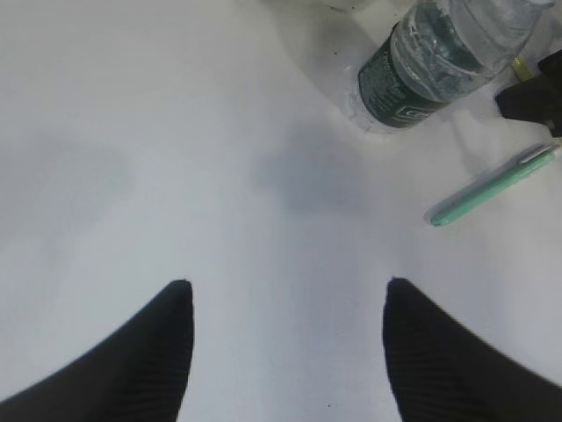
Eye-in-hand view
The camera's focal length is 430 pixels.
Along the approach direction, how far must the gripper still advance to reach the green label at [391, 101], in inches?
The forward offset of the green label at [391, 101] from the gripper's fingertips along the gripper's axis is 7.1 inches.
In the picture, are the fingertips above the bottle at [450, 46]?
No.
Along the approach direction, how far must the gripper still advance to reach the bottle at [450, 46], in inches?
The forward offset of the bottle at [450, 46] from the gripper's fingertips along the gripper's axis is 5.3 inches.
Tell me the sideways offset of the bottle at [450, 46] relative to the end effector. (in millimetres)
To be in line with the bottle at [450, 46], the fingertips should slide 83 millimetres to the right.
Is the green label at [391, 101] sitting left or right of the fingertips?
Relative to my fingers, the green label at [391, 101] is on my right.
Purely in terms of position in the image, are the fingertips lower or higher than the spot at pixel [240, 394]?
The fingertips are higher in the image.
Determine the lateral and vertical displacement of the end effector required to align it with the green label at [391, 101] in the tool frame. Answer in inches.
The sideways and vertical offset from the gripper's axis to the green label at [391, 101] is 2.6 inches to the right and 1.2 inches up.
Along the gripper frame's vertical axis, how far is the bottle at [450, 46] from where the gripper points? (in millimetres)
The up/down move of the end effector in its own frame that lines it up with the bottle at [450, 46] is 65 millimetres up.
